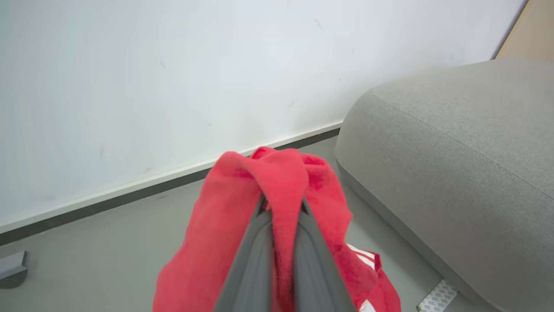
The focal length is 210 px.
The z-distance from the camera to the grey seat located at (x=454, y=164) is 38.4 cm.
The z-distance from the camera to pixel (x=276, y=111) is 71.5 cm.
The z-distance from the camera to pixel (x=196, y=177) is 71.3 cm.
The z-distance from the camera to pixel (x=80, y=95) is 43.2 cm.
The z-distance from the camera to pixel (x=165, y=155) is 61.6 cm.
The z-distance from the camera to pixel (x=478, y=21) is 95.4 cm.
